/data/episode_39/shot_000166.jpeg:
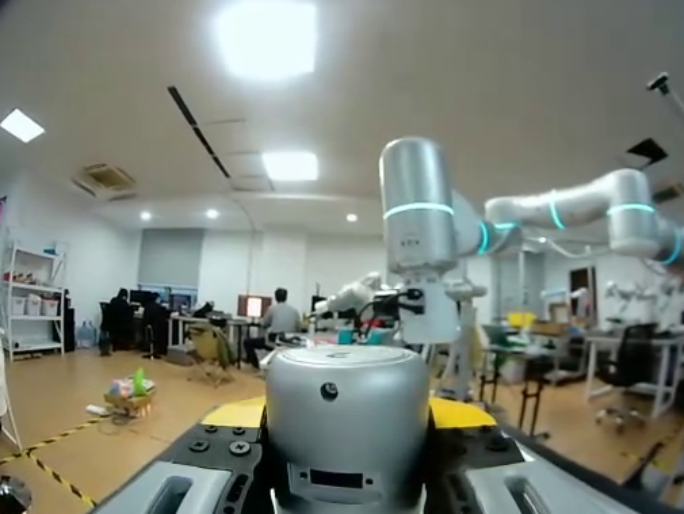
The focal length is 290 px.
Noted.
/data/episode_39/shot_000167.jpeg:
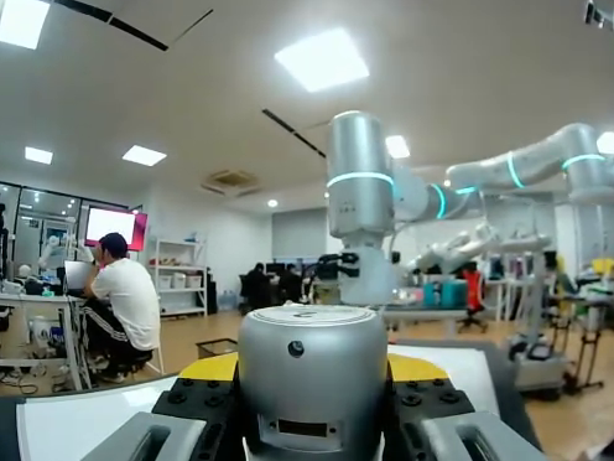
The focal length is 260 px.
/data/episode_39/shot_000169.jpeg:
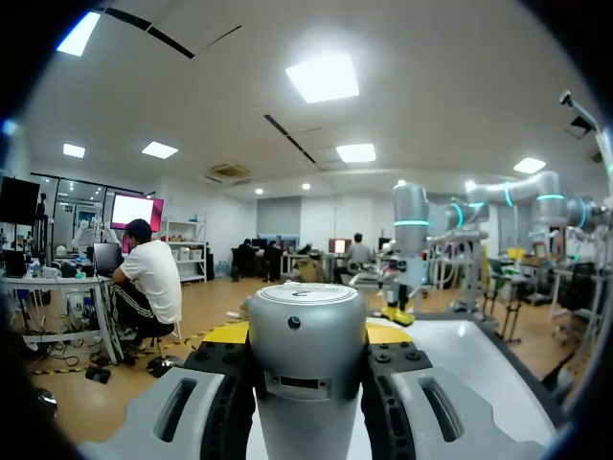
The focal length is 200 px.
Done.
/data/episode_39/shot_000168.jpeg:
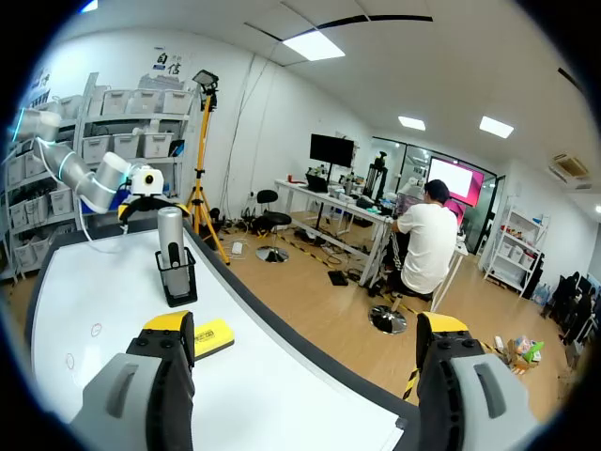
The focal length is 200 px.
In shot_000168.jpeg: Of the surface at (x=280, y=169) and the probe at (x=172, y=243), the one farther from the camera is the surface at (x=280, y=169).
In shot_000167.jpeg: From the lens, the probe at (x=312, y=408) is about 0.06m away.
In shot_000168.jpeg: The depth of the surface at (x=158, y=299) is 0.32m.
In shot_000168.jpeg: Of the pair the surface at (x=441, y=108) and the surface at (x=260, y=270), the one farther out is the surface at (x=441, y=108).
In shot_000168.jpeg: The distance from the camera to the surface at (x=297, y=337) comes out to 0.34m.
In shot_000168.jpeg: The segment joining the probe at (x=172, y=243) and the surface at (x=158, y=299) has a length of 0.15m.
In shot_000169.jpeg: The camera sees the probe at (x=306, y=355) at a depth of 0.07m.
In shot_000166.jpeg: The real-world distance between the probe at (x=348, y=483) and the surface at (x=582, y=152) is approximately 3.38m.
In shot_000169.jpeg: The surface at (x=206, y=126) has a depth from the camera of 2.25m.
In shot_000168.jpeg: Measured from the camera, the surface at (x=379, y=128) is 5.04m away.
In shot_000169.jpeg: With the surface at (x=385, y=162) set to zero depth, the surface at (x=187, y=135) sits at -1.13m.
